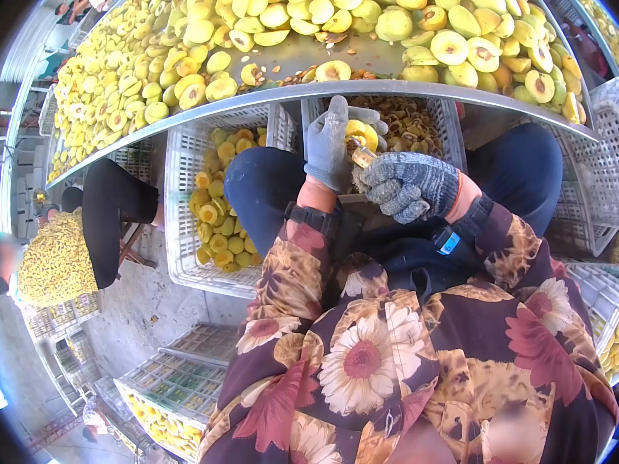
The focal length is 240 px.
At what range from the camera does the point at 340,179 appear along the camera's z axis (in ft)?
0.998

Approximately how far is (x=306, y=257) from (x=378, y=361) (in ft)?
0.558

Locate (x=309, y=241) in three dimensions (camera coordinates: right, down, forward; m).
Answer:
(0.000, 0.013, 0.313)

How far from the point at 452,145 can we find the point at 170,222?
787 mm

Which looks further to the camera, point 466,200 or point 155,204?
point 155,204

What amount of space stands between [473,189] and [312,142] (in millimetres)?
213

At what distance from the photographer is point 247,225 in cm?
38.0

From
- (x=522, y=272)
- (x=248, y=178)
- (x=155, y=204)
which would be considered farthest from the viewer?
(x=155, y=204)

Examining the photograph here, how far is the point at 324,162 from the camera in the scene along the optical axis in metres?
0.289

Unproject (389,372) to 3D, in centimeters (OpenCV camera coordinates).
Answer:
(6.3, 11.3, 15.8)

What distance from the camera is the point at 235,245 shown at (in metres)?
0.742

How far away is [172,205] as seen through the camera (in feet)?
2.076

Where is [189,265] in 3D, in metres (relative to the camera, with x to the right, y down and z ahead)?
(-0.400, 0.109, 0.717)

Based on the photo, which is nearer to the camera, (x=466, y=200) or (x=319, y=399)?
(x=319, y=399)

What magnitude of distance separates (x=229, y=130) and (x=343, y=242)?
65.2cm

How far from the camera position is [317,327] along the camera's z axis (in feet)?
0.855

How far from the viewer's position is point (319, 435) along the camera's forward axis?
0.412 ft

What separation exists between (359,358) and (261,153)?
12.10 inches

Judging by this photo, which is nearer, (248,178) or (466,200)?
(466,200)

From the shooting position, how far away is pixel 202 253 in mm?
763

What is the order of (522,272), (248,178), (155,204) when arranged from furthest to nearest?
(155,204)
(248,178)
(522,272)

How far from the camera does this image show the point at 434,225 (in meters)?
0.290

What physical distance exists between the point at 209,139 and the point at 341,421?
0.893 m
